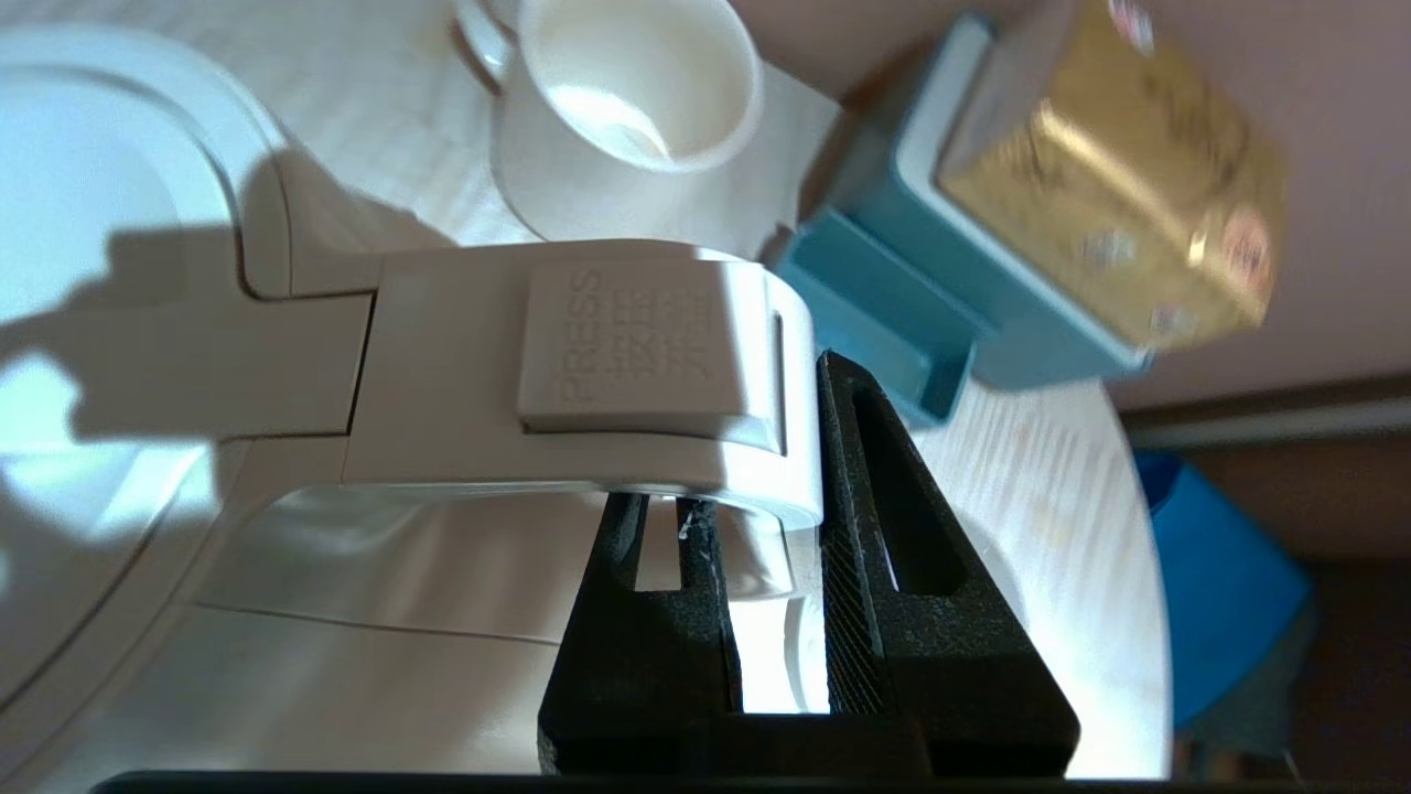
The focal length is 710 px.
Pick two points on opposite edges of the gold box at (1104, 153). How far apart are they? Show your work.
Actual size ≈ 16.0 cm
Opposite edges: (989, 55), (1270, 294)
Apparent size = √((1270 − 989)² + (294 − 55)²) = 369 px
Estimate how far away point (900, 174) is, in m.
0.310
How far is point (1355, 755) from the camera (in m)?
0.764
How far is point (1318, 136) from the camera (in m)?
0.382
